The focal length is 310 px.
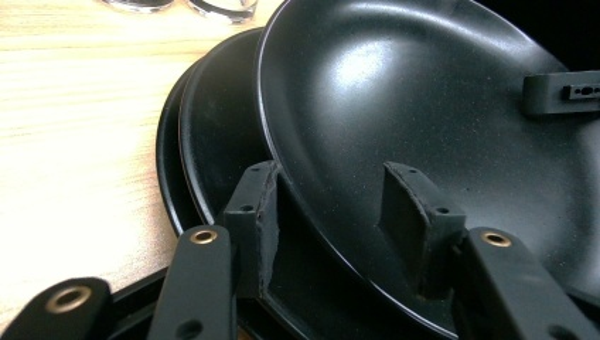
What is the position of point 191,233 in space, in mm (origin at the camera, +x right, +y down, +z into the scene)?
(-24, 14, 69)

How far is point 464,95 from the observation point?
201 millimetres

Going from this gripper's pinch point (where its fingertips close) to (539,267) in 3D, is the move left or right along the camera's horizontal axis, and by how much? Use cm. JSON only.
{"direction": "right", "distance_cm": 3.6}

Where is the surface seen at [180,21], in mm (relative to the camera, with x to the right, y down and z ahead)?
(-85, -106, 216)

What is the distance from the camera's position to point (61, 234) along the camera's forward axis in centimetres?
10.9

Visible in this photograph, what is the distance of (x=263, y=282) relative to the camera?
75 mm

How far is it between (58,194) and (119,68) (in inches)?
3.28

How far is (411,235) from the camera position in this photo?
79mm

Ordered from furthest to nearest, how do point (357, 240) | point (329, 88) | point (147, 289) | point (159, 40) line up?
point (159, 40) > point (329, 88) > point (357, 240) > point (147, 289)

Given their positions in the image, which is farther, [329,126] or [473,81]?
[473,81]

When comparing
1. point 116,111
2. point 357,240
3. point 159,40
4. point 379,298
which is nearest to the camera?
point 379,298

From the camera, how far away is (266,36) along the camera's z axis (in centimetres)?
14.9

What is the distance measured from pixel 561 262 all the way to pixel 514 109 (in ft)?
0.320

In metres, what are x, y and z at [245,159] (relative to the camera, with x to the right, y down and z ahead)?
(-0.022, -0.005, 0.121)

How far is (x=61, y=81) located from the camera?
149 millimetres

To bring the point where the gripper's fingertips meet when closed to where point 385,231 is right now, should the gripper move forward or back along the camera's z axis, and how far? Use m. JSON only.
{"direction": "back", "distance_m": 0.017}

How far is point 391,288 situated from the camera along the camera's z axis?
3.56 inches

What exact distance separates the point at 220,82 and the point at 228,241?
9.7 centimetres

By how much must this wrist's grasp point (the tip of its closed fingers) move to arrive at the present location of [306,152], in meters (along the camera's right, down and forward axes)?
(-0.007, -0.016, 0.026)

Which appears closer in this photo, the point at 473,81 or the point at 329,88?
the point at 329,88

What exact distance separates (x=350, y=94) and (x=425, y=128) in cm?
5.0

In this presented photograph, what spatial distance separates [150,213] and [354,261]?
0.085 m

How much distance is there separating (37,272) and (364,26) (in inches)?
8.11

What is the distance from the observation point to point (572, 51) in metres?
0.227

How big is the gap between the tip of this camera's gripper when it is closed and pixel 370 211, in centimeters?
3.0

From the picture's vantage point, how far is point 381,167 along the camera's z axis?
0.162 m

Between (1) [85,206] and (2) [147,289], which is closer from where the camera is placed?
(2) [147,289]
